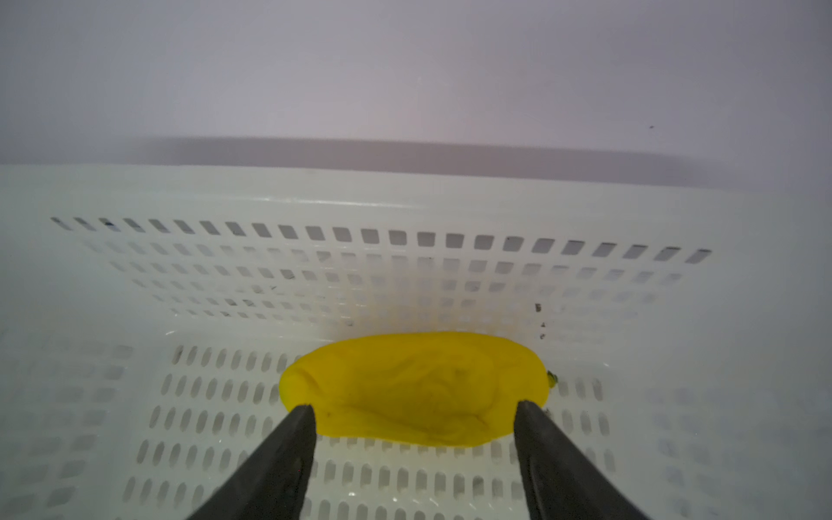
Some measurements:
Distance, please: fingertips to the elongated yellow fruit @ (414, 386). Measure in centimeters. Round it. approx. 3 centimetres
